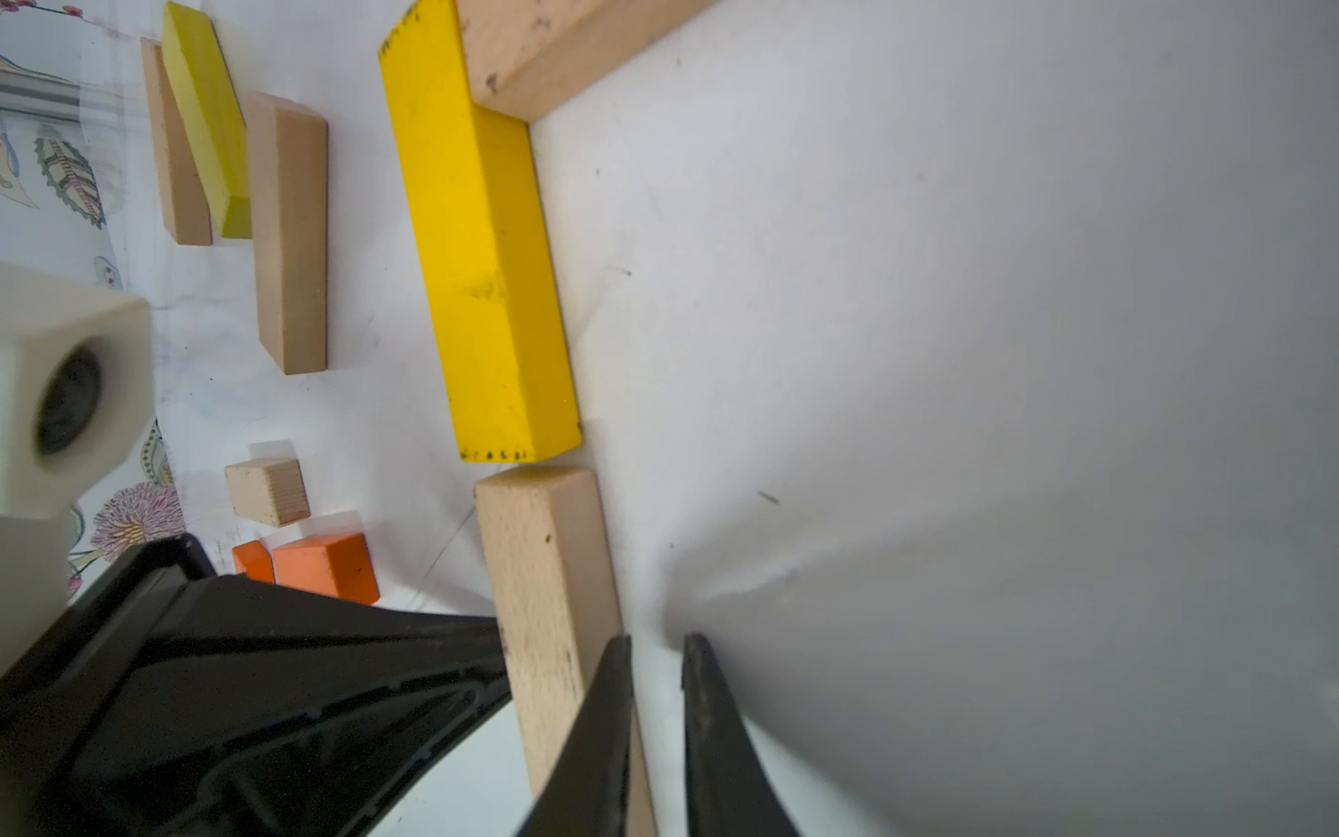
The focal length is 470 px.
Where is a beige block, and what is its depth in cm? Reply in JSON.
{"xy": [267, 489], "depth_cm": 21.9}
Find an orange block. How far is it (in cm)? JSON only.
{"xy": [323, 565], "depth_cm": 18.6}
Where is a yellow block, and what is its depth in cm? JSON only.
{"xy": [467, 164], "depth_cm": 8.8}
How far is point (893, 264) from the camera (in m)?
0.062
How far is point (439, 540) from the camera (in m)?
0.153
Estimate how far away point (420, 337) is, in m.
0.138
